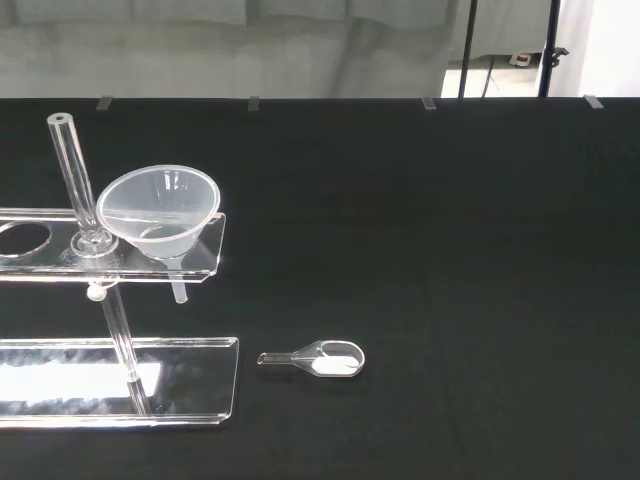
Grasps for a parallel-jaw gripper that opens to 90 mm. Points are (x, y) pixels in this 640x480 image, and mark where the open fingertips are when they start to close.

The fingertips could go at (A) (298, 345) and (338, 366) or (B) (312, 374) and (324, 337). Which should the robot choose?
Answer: B

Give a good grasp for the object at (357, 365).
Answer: [[327, 373], [336, 338]]

